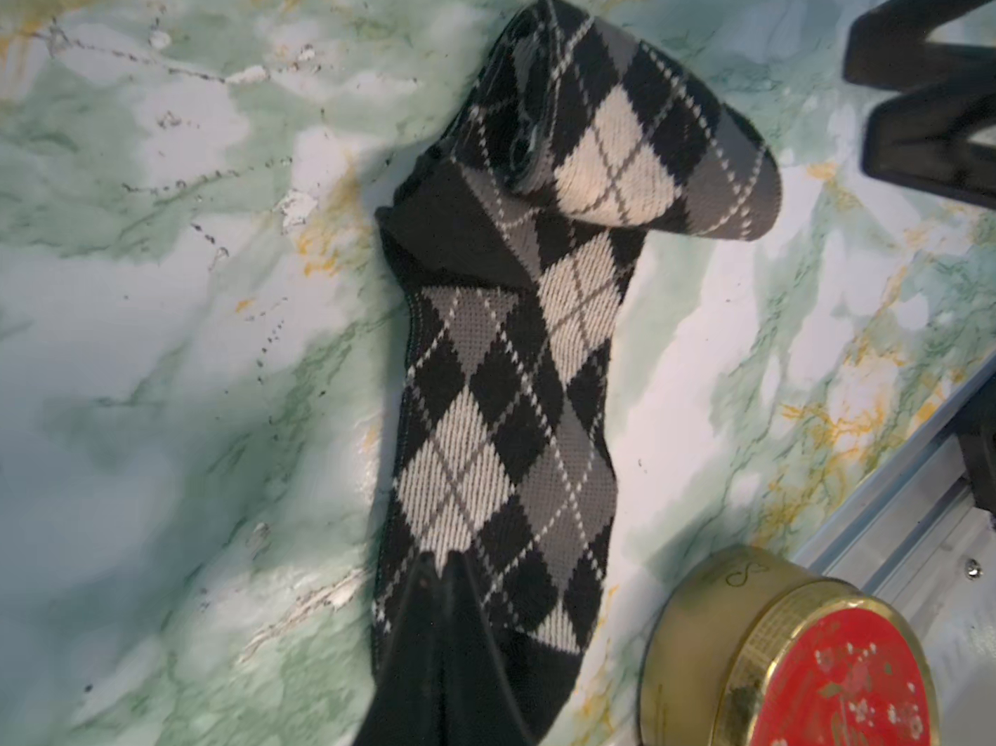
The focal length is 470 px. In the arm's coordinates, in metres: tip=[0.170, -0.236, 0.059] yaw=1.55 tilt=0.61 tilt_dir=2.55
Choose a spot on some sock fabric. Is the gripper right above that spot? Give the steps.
Sock fabric: at (593, 147)
Going straight down, the gripper lands at: (370, 494)
Gap right in the picture ≈ 0.053 m
Gap up in the picture ≈ 0.093 m
Picture right, in the arm's axes = (cos(yaw), sin(yaw)) = (cos(1.55), sin(1.55)) = (0.021, 1.000)
Picture up, in the arm's axes = (-sin(yaw), cos(yaw)) = (-1.000, 0.021)
Move = gap right × picture right + gap up × picture up = 0.053 × (0.021, 1.000) + 0.093 × (-1.000, 0.021) = (-0.092, 0.055) m
New position = tip + move = (0.170, -0.236) + (-0.092, 0.055) = (0.078, -0.181) m
Distance to move = √((-0.092)² + 0.055²) = 0.107 m
Lined up (within 0.02 m)? 0.107 ≥ 0.02, so no
